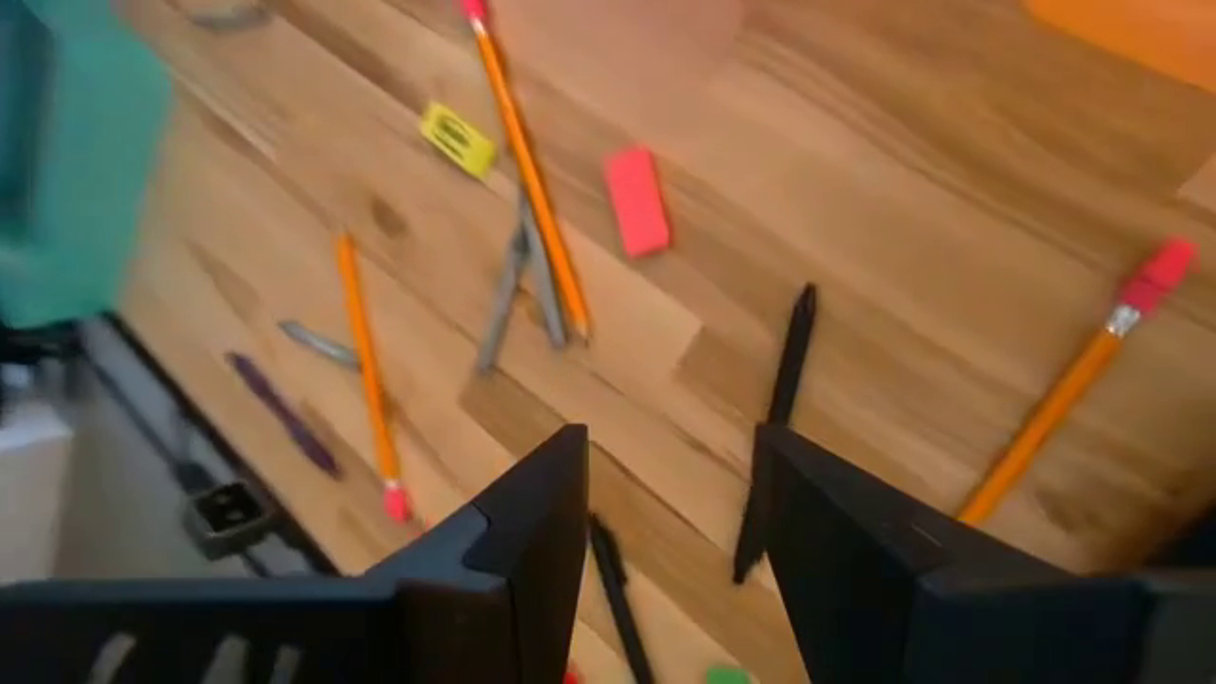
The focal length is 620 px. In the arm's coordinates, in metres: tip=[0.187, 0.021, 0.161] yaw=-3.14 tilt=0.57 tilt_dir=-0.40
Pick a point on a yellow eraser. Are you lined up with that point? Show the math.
Yellow eraser: pixel (458, 137)
Where the gripper would land: (858, 337)
Offset right in the picture ≈ -0.211 m
Offset up in the picture ≈ 0.097 m
Picture right, in the arm's axes = (cos(yaw), sin(yaw)) = (cos(-3.14), sin(-3.14)) = (-1.000, -0.002)
Picture up, in the arm's axes = (-sin(yaw), cos(yaw)) = (0.002, -1.000)
Move = offset right * picture right + offset up * picture up = -0.211 * (-1.000, -0.002) + 0.097 * (0.002, -1.000) = (0.211, -0.097) m
Target = tip + move = (0.187, 0.021) + (0.211, -0.097) = (0.398, -0.076) m
Distance to move = sqrt(0.211^2 + (-0.097)^2) = 0.232 m
Lined up (within 0.02 m)? 0.232 >= 0.02, so no
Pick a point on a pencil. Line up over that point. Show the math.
Pencil: pixel (1068, 399)
Where the gripper would land: (858, 337)
Offset right in the picture ≈ 0.075 m
Offset up in the picture ≈ -0.017 m
Picture right, in the arm's axes = (cos(yaw), sin(yaw)) = (cos(-3.14), sin(-3.14)) = (-1.000, -0.002)
Picture up, in the arm's axes = (-sin(yaw), cos(yaw)) = (0.002, -1.000)
Move = offset right * picture right + offset up * picture up = 0.075 * (-1.000, -0.002) + (-0.017) * (0.002, -1.000) = (-0.075, 0.017) m
Target = tip + move = (0.187, 0.021) + (-0.075, 0.017) = (0.112, 0.038) m
Distance to move = sqrt((-0.075)^2 + 0.017^2) = 0.077 m
Lined up before the move (within 0.02 m)? 0.077 >= 0.02, so no
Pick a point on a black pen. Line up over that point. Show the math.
Black pen: pixel (783, 371)
Where the gripper would land: (858, 337)
Offset right in the picture ≈ -0.029 m
Offset up in the picture ≈ -0.017 m
Picture right, in the arm's axes = (cos(yaw), sin(yaw)) = (cos(-3.14), sin(-3.14)) = (-1.000, -0.002)
Picture up, in the arm's axes = (-sin(yaw), cos(yaw)) = (0.002, -1.000)
Move = offset right * picture right + offset up * picture up = -0.029 * (-1.000, -0.002) + (-0.017) * (0.002, -1.000) = (0.029, 0.017) m
Target = tip + move = (0.187, 0.021) + (0.029, 0.017) = (0.216, 0.038) m
Distance to move = sqrt(0.029^2 + 0.017^2) = 0.034 m
Lined up before the move (within 0.02 m)? 0.034 >= 0.02, so no
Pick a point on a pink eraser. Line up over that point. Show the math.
Pink eraser: pixel (637, 198)
Where the gripper would land: (858, 337)
Offset right in the picture ≈ -0.101 m
Offset up in the picture ≈ 0.060 m
Picture right, in the arm's axes = (cos(yaw), sin(yaw)) = (cos(-3.14), sin(-3.14)) = (-1.000, -0.002)
Picture up, in the arm's axes = (-sin(yaw), cos(yaw)) = (0.002, -1.000)
Move = offset right * picture right + offset up * picture up = -0.101 * (-1.000, -0.002) + 0.060 * (0.002, -1.000) = (0.101, -0.060) m
Target = tip + move = (0.187, 0.021) + (0.101, -0.060) = (0.288, -0.039) m
Distance to move = sqrt(0.101^2 + (-0.060)^2) = 0.117 m
Lined up before the move (within 0.02 m)? 0.117 >= 0.02, so no
